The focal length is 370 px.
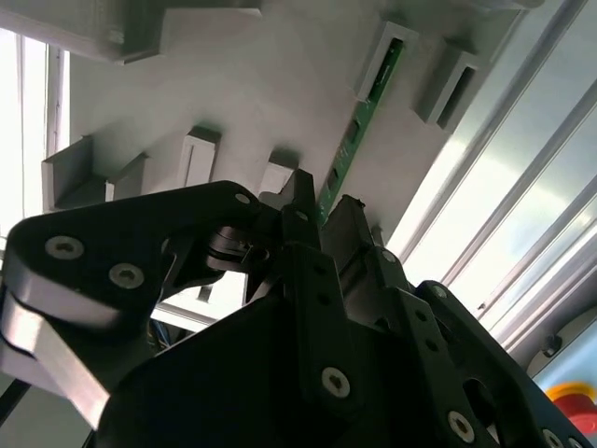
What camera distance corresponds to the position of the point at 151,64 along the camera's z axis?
19.3cm

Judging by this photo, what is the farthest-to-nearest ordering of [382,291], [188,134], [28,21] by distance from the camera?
[188,134] > [382,291] > [28,21]

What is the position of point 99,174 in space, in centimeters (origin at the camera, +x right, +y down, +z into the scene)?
(-12.4, -2.9, 23.0)

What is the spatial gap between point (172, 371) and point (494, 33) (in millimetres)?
200

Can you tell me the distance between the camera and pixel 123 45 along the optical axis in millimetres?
65

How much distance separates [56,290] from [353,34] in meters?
0.17

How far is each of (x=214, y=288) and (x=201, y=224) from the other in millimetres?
197

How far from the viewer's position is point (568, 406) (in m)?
0.25

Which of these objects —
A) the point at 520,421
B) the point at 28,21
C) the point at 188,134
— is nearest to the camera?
the point at 28,21

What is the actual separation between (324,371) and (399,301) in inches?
1.51

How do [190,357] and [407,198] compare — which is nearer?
[190,357]

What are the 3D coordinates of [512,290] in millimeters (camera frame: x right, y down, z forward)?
(157, 51, 267)

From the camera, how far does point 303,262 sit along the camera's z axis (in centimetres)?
9.2

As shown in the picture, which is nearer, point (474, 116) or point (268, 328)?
point (268, 328)

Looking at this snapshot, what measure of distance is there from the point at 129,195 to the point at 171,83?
6.8 centimetres

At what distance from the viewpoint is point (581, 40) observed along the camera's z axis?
181 millimetres

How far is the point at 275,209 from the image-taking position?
12.4 cm

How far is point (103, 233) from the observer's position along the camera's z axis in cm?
7.9

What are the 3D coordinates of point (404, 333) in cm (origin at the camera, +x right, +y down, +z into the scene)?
(2.5, 2.6, 8.6)

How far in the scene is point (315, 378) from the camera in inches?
2.51

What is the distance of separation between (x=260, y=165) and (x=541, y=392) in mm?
169

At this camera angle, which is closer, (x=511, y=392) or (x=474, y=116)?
(x=511, y=392)

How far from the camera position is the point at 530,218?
235 millimetres
